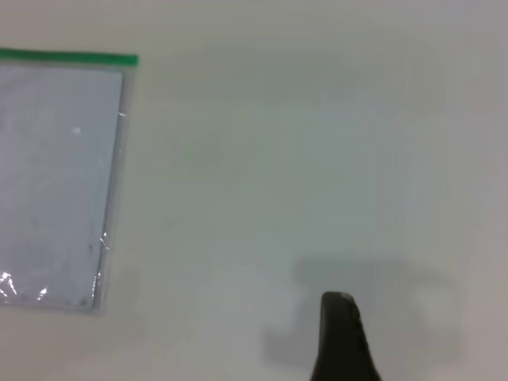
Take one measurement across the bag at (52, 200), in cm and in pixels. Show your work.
Physical size ≈ 22.1 cm
Opposite edges: (46, 306), (61, 68)
Apparent size = √((61 - 46)² + (306 - 68)²) = 238 px
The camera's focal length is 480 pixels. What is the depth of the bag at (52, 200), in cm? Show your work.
Depth = focal length × physical size / apparent size = 480 × 22.1 / 238 = 44.6 cm
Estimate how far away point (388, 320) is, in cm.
40.8
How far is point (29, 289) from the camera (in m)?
0.42
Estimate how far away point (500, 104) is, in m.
0.45
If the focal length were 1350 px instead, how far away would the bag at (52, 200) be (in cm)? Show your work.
Depth = focal length × physical size / apparent size = 1350 × 22.1 / 238 = 125.4 cm
